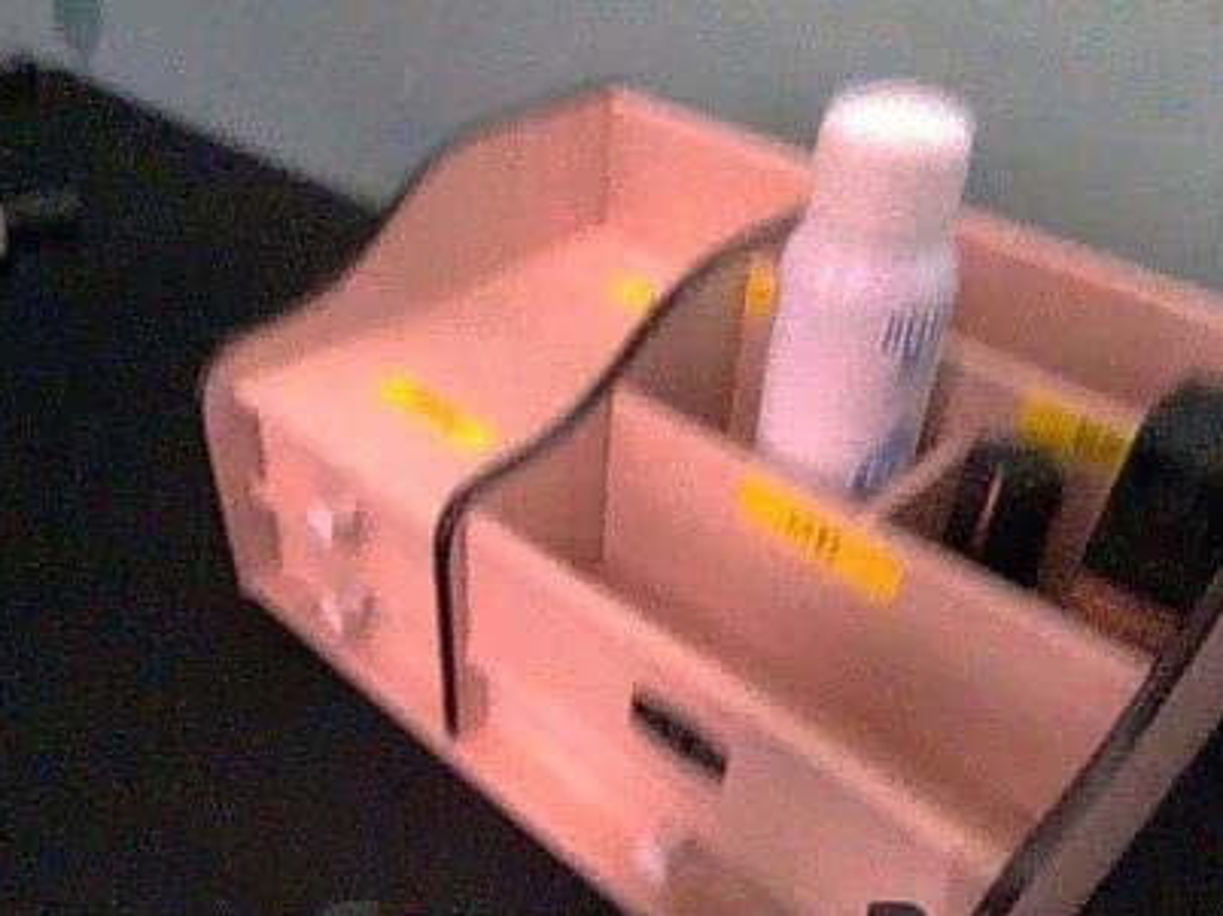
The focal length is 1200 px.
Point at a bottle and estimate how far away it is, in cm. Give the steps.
Position in the image: (868, 272)
Edge pixels: (818, 481), (917, 86)
Apparent span = √((917 - 818)² + (481 - 86)²) = 407 px
Real span ≈ 9.9 cm
Depth = focal length × real span / apparent span = 1200 × 9.9 / 407 = 29.2 cm
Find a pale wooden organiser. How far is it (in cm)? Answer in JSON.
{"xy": [740, 695], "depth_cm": 27.2}
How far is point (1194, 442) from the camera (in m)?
0.253
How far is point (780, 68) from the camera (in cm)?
47.8
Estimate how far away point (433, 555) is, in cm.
32.3
